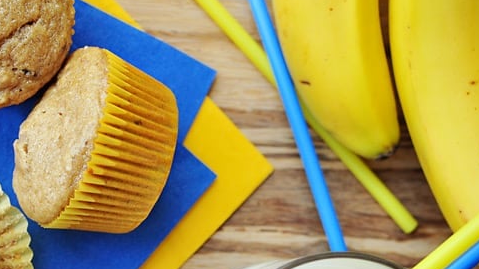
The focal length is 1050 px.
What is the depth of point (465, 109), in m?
0.404
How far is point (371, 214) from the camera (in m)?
0.441
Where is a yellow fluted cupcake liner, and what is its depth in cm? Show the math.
Position in the image: (125, 154)
Endpoints: (99, 230), (151, 78)
Size in pixels = sqrt((151 - 99)^2 + (230 - 78)^2) = 161 px
Real size ≈ 6.0 cm
Depth = focal length * real size / size in pixels = 1050 * 6.0 / 161 = 39.1 cm
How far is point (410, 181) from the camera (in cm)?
44.3
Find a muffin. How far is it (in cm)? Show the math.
Position in the image: (95, 145)
Endpoints: (57, 227), (133, 67)
Size in pixels = sqrt((133 - 57)^2 + (227 - 67)^2) = 177 px
Real size ≈ 6.6 cm
Depth = focal length * real size / size in pixels = 1050 * 6.6 / 177 = 39.2 cm
